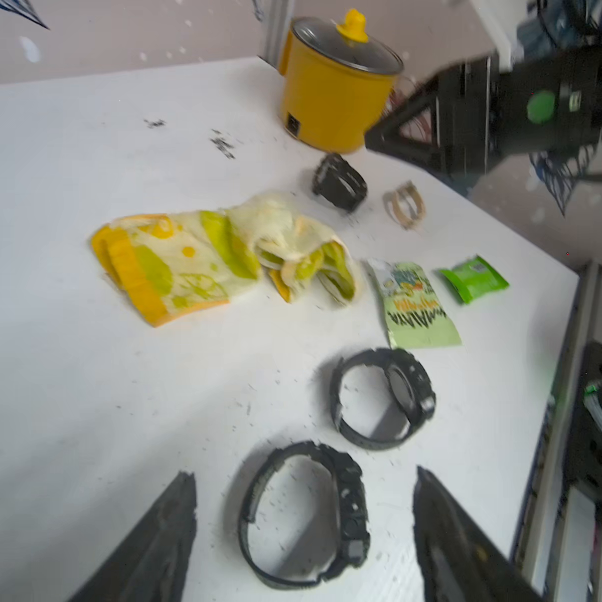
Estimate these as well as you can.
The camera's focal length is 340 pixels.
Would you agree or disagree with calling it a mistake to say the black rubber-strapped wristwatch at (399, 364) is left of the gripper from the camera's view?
agree
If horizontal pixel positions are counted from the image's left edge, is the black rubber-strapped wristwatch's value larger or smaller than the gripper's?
larger
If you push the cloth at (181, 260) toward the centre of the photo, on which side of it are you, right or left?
left
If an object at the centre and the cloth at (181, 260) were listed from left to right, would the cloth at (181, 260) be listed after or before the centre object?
before
